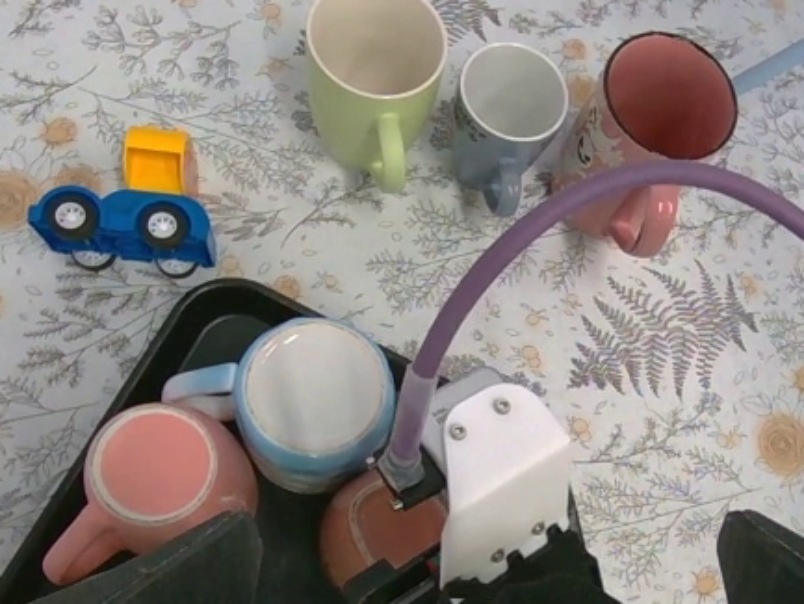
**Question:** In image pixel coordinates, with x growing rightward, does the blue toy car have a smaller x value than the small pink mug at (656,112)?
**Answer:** yes

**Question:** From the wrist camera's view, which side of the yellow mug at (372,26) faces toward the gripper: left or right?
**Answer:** right

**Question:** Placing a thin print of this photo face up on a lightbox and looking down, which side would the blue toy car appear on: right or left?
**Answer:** left

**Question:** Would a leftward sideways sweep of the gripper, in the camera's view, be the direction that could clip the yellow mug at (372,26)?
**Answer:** yes

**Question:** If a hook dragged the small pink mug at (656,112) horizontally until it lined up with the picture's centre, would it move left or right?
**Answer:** left

